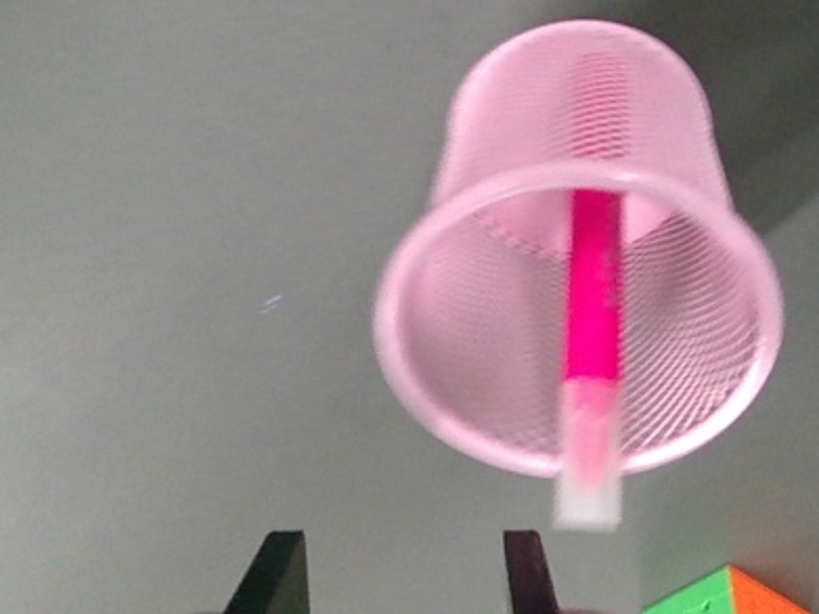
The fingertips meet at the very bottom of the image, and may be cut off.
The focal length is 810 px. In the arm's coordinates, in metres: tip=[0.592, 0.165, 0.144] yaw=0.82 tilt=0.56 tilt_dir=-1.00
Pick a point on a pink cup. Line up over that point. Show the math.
Pink cup: at (470, 275)
Going straight down, the gripper lands at: (442, 440)
Gap right in the image ≈ 0.000 m
Gap up in the image ≈ 0.014 m
Image right, in the arm's axes = (cos(yaw), sin(yaw)) = (cos(0.82), sin(0.82)) = (0.682, 0.731)
Image up, in the arm's axes = (-sin(yaw), cos(yaw)) = (-0.731, 0.682)
Move = gap right × image right + gap up × image up = 0.000 × (0.682, 0.731) + 0.014 × (-0.731, 0.682) = (-0.010, 0.010) m
New position = tip + move = (0.592, 0.165) + (-0.010, 0.010) = (0.582, 0.175) m
Length of the move = √((-0.010)² + 0.010²) = 0.014 m
Lined up already (within 0.02 m)? 0.014 < 0.02, so yes
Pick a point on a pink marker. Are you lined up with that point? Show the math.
Pink marker: at (591, 298)
Going straight down, the gripper lands at: (442, 440)
Gap right in the image ≈ 0.035 m
Gap up in the image ≈ 0.022 m
Image right, in the arm's axes = (cos(yaw), sin(yaw)) = (cos(0.82), sin(0.82)) = (0.682, 0.731)
Image up, in the arm's axes = (-sin(yaw), cos(yaw)) = (-0.731, 0.682)
Move = gap right × image right + gap up × image up = 0.035 × (0.682, 0.731) + 0.022 × (-0.731, 0.682) = (0.008, 0.041) m
New position = tip + move = (0.592, 0.165) + (0.008, 0.041) = (0.600, 0.206) m
Length of the move = √(0.008² + 0.041²) = 0.042 m
Lined up (within 0.02 m)? 0.042 ≥ 0.02, so no
